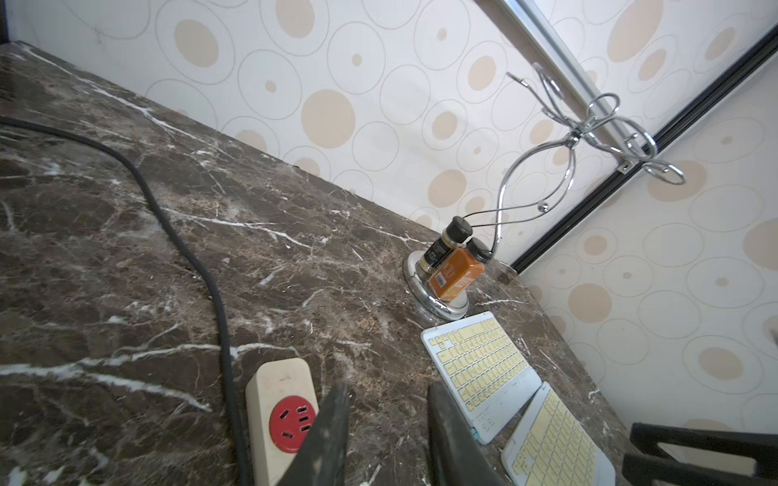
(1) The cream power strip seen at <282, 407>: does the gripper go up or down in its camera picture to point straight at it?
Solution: Down
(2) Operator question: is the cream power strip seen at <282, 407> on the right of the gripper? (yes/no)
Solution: No
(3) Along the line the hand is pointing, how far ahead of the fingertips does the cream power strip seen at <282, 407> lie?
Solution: 71 mm
